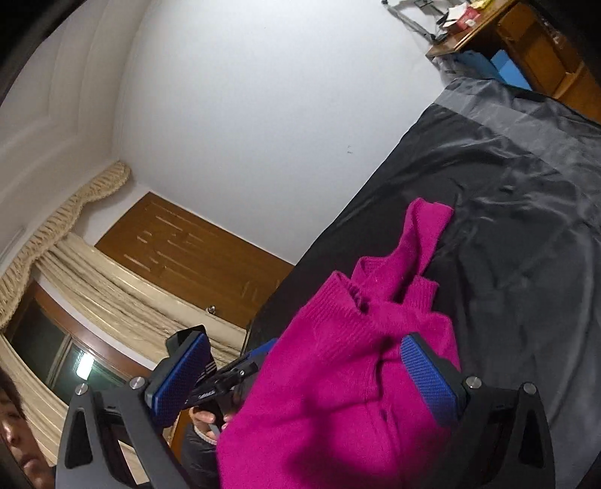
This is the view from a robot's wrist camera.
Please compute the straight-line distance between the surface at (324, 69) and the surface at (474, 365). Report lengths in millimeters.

Roughly 1597 mm.

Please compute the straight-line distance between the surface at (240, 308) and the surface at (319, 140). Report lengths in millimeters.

Roughly 1377 mm.

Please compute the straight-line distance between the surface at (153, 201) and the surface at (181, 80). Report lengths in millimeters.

Roughly 1171 mm.

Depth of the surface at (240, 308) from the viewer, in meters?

Approximately 1.749 m.

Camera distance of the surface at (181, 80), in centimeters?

I'd say 115.0 cm.

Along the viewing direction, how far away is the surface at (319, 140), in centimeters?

Estimated at 144.3 cm.

